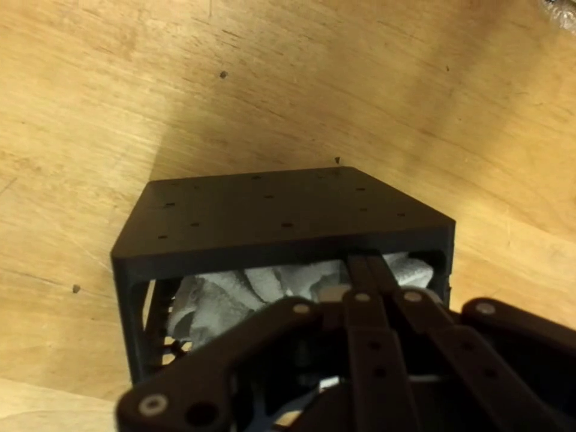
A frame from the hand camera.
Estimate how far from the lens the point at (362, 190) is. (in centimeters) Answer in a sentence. I'd estimate 23.3 cm.
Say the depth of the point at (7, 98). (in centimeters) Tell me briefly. Roughly 25.2 cm from the viewpoint.
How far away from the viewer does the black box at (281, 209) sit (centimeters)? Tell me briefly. Close to 20.3 cm.
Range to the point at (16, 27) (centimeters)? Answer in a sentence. The camera is 24.3 cm from the point at (16, 27).
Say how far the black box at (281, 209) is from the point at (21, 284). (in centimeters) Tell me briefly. Roughly 19.3 cm.
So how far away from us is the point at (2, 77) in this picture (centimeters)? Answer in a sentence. It's about 24.9 cm away.
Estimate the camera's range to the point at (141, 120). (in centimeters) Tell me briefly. 26.9 cm from the camera.
